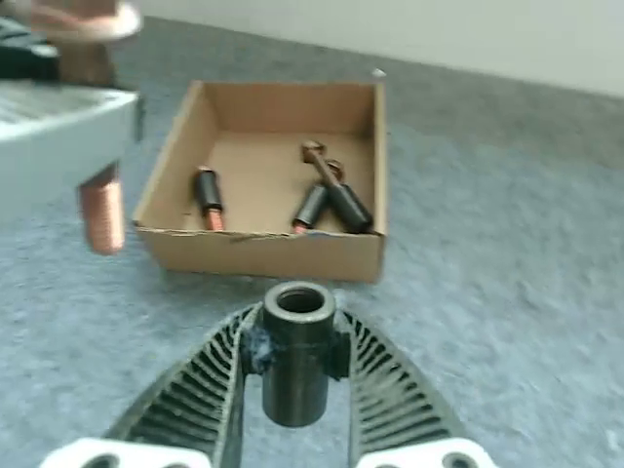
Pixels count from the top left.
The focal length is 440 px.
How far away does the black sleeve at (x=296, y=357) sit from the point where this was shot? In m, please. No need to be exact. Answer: 0.10 m.
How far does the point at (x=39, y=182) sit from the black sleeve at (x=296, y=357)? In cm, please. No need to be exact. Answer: 6 cm.
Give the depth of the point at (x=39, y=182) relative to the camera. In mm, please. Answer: 70 mm.
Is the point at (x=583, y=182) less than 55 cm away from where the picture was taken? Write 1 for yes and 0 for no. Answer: 1
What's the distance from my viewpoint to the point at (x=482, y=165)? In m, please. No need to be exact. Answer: 0.35 m.
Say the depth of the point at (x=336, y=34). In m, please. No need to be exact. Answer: 0.47 m.
